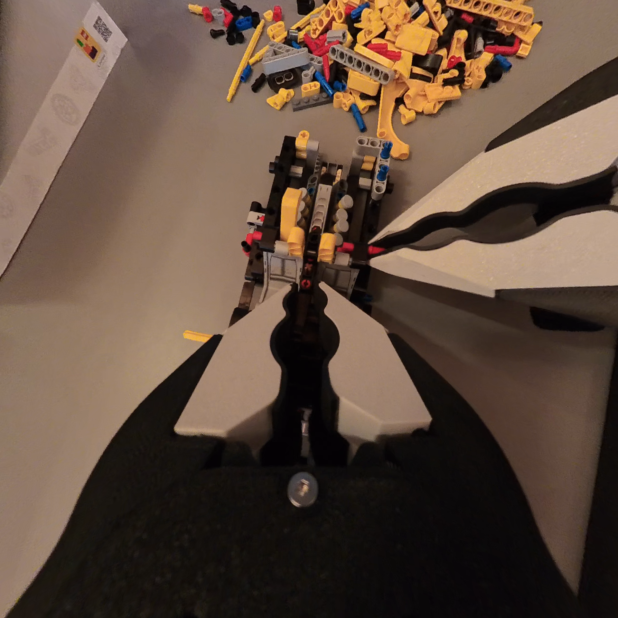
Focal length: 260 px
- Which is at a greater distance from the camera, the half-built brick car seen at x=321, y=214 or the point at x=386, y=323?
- The point at x=386, y=323
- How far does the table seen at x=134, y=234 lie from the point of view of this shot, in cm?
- 20.4 centimetres
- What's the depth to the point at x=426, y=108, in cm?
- 20.1 centimetres
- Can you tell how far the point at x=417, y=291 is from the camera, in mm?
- 182 millimetres
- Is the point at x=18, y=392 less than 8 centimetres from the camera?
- Nope
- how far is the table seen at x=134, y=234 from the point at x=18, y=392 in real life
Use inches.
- 5.5 inches
